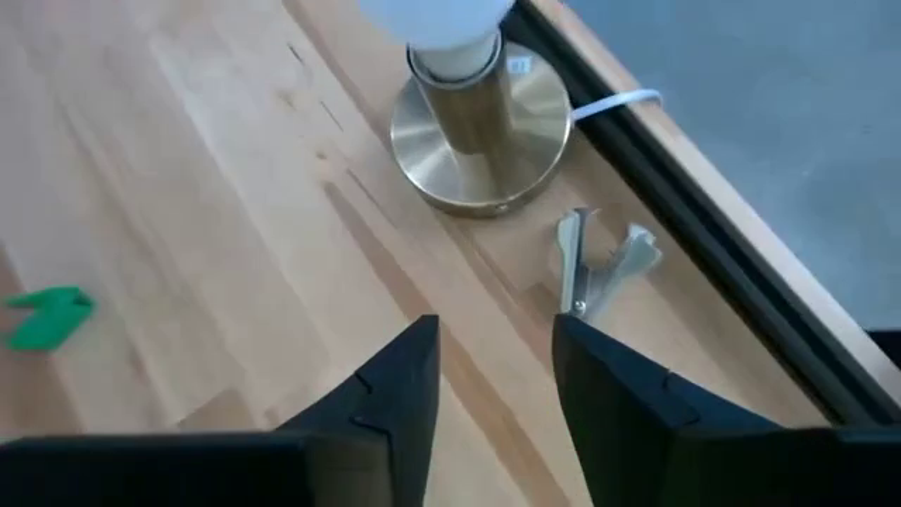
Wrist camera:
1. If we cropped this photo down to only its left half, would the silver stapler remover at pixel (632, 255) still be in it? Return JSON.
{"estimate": "no"}
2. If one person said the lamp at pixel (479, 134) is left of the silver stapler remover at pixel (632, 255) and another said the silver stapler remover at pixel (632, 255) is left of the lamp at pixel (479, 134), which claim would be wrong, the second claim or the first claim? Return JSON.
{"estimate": "the second claim"}
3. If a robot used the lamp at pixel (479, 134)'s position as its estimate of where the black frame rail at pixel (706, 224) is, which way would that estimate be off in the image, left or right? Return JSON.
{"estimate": "left"}
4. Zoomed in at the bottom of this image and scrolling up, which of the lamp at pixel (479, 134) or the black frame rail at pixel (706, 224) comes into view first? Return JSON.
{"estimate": "the black frame rail"}
